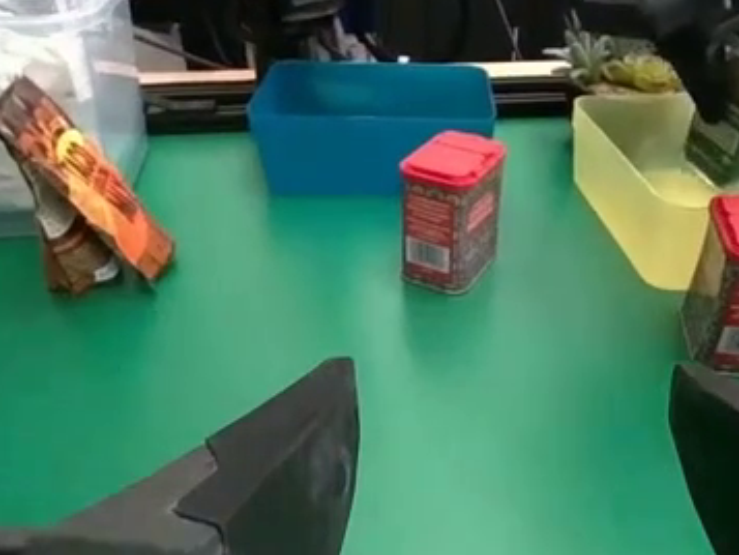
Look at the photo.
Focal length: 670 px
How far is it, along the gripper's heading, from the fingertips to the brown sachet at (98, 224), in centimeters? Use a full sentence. The axial distance from the jaws to the brown sachet at (98, 224) is 26.7 centimeters.
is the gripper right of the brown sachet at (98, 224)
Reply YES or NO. YES
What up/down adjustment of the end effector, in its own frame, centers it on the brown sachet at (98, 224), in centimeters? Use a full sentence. The up/down move of the end effector in its own frame that lines it up with the brown sachet at (98, 224) is 5.1 centimeters down.
